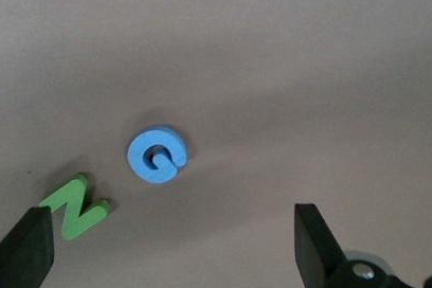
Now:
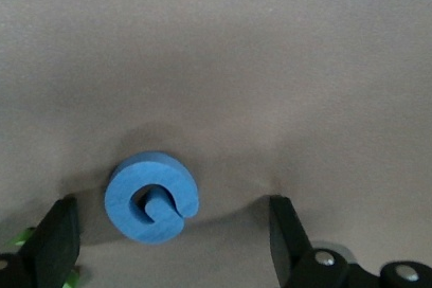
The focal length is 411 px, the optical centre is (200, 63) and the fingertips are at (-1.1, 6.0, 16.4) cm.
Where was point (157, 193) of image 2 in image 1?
[160, 150]
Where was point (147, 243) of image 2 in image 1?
[154, 182]
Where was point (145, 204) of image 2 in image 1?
[152, 157]
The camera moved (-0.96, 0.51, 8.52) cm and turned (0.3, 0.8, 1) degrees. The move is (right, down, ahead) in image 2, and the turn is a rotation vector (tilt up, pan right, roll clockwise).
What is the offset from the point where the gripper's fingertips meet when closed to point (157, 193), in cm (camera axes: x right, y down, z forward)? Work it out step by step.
Match in image 1: (160, 150)
Lens distortion: small
Corrected for the turn = (160, 150) rotated by (-0.3, -0.8, -1) degrees = (156, 153)
Disparity in y = 153 - 193 = -40 px
Pixels from centre = 153 - 63 = 90 px
Depth = (focal length · move down - pixels from centre · move ahead) / disparity = (411 · 0.51 - 90 · 8.52) / (-40) = (209.61 - 766.8) / (-40) = -557.19 / (-40) = 13.9 cm
Right of the camera = (x - centre x) · depth / focal length = (157 - 200) · 13.9 / 411 = -1.5 cm
Down from the camera = (y - centre y) · depth / focal length = (193 - 63) · 13.9 / 411 = 4.4 cm
Offset = (right, down, depth) - fingertips = (-1.5, 4.4, 13.9) - (-1.1, 6.0, 16.4) = (-0.4, -1.6, -2.5) cm
Between the fingers? no
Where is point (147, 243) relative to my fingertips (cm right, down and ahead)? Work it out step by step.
Match in image 1: (154, 182)
Lens distortion: small
Corrected for the turn = (154, 182) rotated by (-0.3, -0.8, -1) degrees = (150, 185)
Disparity in y = 185 - 243 = -58 px
Pixels from centre = 185 - 63 = 122 px
Depth = (focal length · move down - pixels from centre · move ahead) / disparity = (411 · 0.51 - 122 · 8.52) / (-58) = (209.61 - 1039.44) / (-58) = -829.83 / (-58) = 14.3 cm
Right of the camera = (x - centre x) · depth / focal length = (147 - 200) · 14.3 / 411 = -1.8 cm
Down from the camera = (y - centre y) · depth / focal length = (243 - 63) · 14.3 / 411 = 6.3 cm
Offset = (right, down, depth) - fingertips = (-1.8, 6.3, 14.3) - (-1.1, 6.0, 16.4) = (-0.7, 0.3, -2.1) cm
Between the fingers? yes
